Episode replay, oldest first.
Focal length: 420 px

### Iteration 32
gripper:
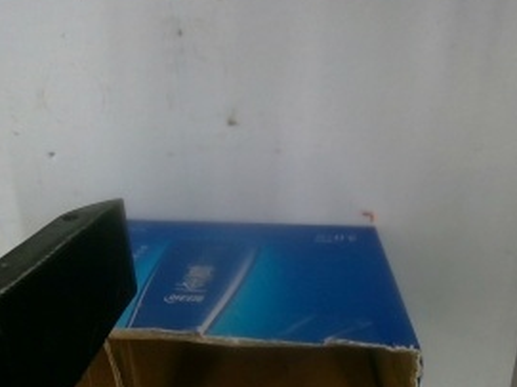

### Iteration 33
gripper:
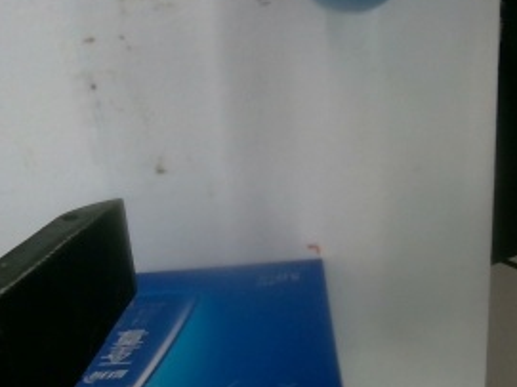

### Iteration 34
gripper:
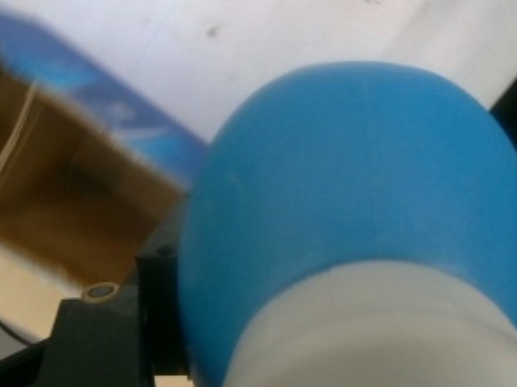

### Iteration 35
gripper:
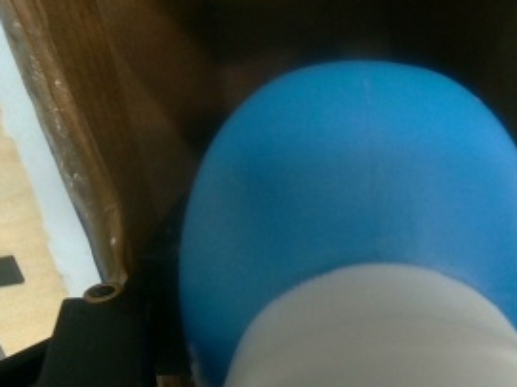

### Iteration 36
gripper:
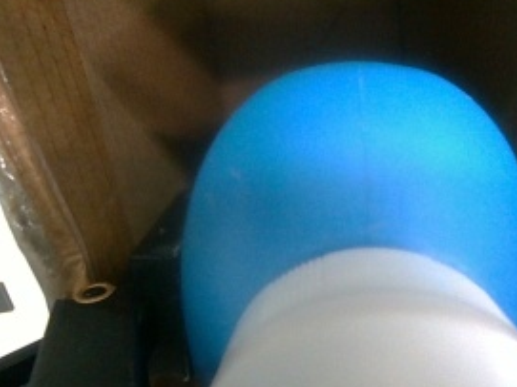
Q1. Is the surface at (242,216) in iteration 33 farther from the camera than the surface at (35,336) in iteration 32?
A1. yes

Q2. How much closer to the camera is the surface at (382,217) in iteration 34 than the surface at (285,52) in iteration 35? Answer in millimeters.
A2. 141 mm

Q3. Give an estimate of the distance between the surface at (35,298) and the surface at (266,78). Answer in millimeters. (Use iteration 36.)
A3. 206 mm

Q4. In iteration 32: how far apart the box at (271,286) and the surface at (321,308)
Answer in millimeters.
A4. 35 mm

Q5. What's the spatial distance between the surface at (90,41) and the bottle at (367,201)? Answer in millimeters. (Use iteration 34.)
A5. 377 mm

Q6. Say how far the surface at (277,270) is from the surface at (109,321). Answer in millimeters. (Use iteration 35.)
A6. 28 mm

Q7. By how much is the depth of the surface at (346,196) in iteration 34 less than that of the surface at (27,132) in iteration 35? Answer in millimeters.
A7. 169 mm

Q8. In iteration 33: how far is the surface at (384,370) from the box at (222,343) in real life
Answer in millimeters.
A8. 196 mm

